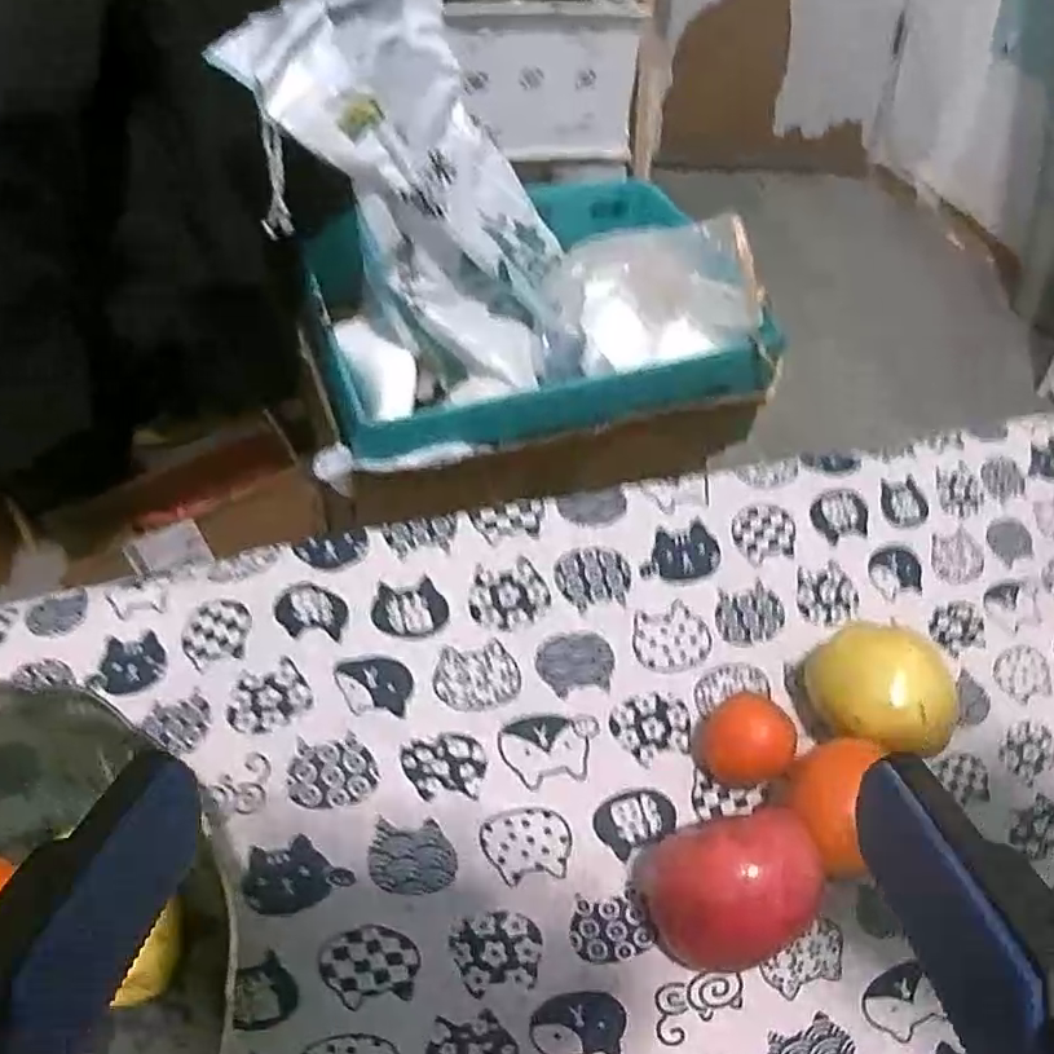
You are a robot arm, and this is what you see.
In the image, to move the teal box at pixel <576, 211> to the orange at pixel <748, 736>, is the direction down or up?
Answer:
down
Which way along the image's horizontal axis does the teal box at pixel <576, 211> need to go to meet the orange at pixel <748, 736>? Reply with left or right.
Answer:
right
Imagine the robot picked up the orange at pixel <748, 736> and placed it at the teal box at pixel <576, 211>. Would it have moved the object closer to the camera or farther from the camera?
Answer:
farther
Based on the image, is the orange at pixel <748, 736> less than 8.7 cm across?
Answer:
Yep.
